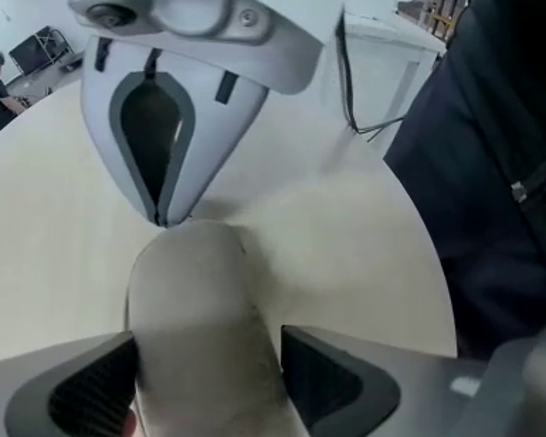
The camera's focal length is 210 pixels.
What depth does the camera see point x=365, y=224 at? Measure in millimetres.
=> 160
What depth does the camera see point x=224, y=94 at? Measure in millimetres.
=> 95
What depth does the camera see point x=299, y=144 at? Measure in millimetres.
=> 192
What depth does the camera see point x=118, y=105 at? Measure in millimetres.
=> 89
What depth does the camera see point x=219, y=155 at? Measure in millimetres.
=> 108
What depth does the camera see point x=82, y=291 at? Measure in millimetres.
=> 112
